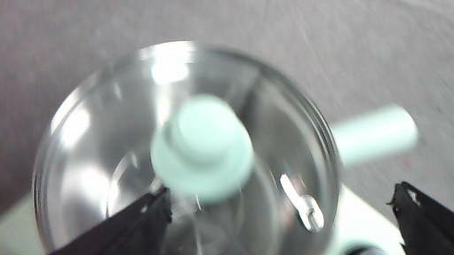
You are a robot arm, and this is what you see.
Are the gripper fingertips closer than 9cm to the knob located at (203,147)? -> yep
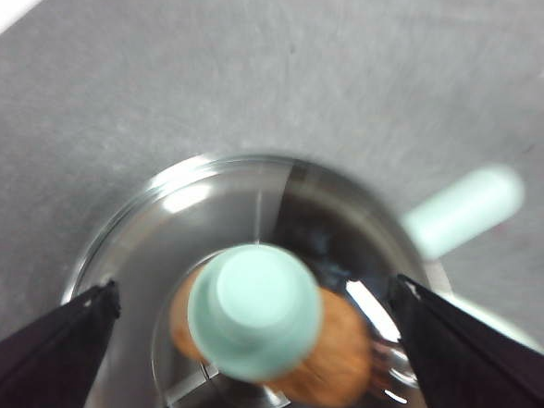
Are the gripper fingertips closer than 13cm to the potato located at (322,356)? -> yep
